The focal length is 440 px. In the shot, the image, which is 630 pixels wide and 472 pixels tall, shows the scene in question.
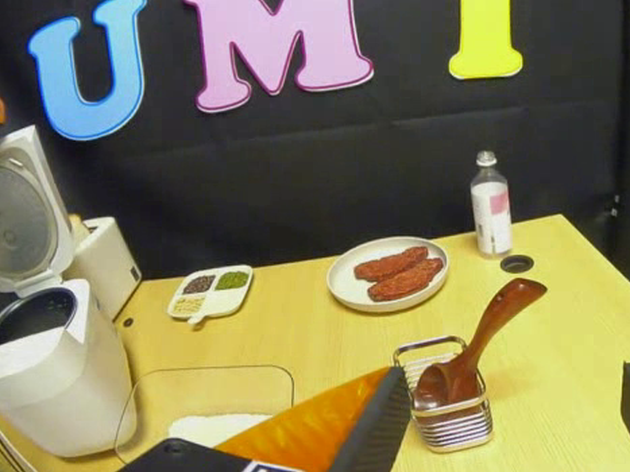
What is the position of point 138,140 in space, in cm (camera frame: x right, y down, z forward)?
(-40.6, -20.2, 86.8)

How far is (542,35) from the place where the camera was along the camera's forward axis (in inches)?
28.88

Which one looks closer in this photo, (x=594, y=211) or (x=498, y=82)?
(x=498, y=82)

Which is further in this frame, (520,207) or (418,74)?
(520,207)

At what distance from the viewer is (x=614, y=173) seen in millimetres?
866

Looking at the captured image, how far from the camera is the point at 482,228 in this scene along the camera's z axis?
0.666 metres

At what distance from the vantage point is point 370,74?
0.795 meters

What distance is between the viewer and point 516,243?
70.2cm

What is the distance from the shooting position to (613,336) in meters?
0.423

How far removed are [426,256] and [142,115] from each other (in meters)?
0.668

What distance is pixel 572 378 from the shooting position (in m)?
0.396

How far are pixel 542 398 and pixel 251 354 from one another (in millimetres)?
406

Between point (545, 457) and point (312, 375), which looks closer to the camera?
point (545, 457)

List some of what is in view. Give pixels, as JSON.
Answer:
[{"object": "rice cooker", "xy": [49, 368]}]

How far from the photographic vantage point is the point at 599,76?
76.1cm

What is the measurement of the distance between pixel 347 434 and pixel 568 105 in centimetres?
96.2

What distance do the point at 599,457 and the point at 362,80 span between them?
0.794 meters

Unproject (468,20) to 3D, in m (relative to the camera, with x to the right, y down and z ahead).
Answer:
(0.277, -0.494, 0.735)
